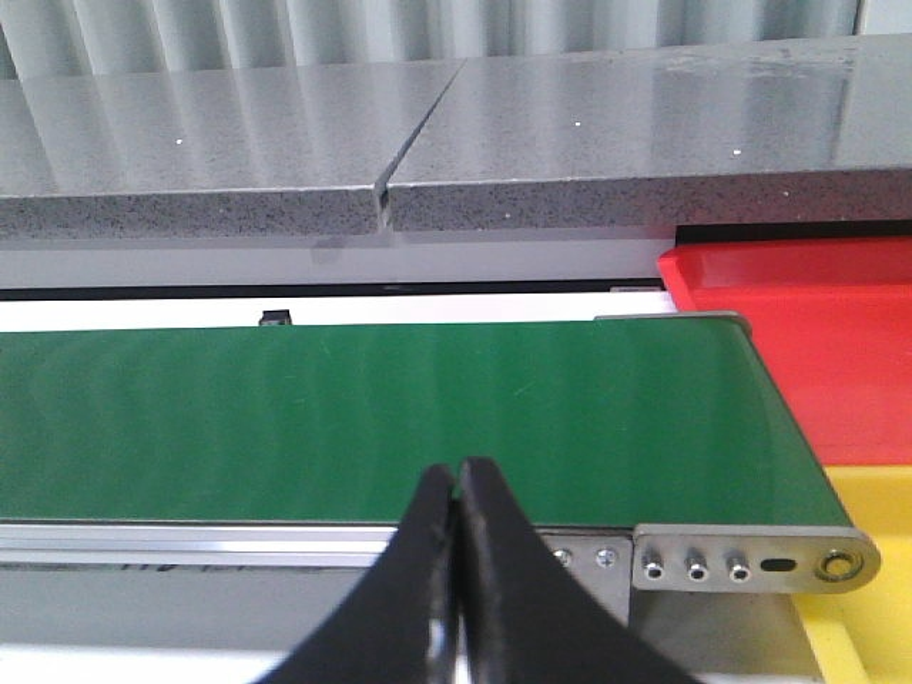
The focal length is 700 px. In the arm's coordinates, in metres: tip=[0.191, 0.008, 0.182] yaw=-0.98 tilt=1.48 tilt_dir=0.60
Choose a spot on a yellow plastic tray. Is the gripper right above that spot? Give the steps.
Yellow plastic tray: pixel (862, 620)
Where the gripper would land: below the picture
Error right in the picture: about 0.155 m
Error up in the picture: about 0.118 m
Picture right, in the arm's axes = (cos(yaw), sin(yaw)) = (cos(-0.98), sin(-0.98)) = (0.557, -0.830)
Picture up, in the arm's axes = (-sin(yaw), cos(yaw)) = (0.830, 0.557)
Move = error right * picture right + error up * picture up = 0.155 * (0.557, -0.830) + 0.118 * (0.830, 0.557) = (0.184, -0.063) m
Goal = tip + move = (0.191, 0.008) + (0.184, -0.063) = (0.375, -0.055) m
Length of the move = sqrt(0.184^2 + (-0.063)^2) = 0.194 m
Lined up (within 0.02 m)? 0.194 >= 0.02, so no
